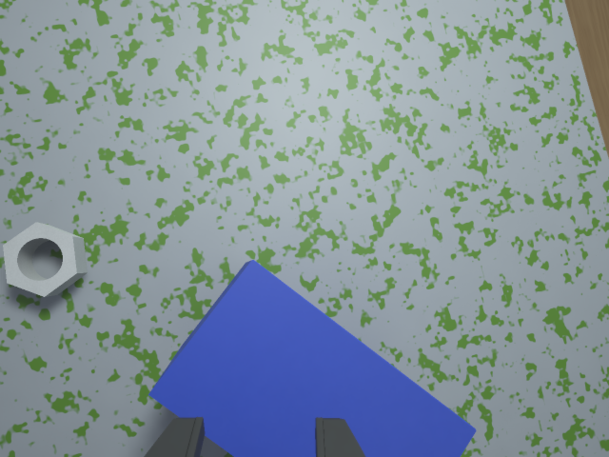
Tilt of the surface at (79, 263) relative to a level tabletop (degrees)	88
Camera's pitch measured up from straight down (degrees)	10
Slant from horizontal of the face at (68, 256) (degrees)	0
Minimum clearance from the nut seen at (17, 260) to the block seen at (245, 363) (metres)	0.06
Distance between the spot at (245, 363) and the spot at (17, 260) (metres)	0.14
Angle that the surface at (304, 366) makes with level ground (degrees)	0
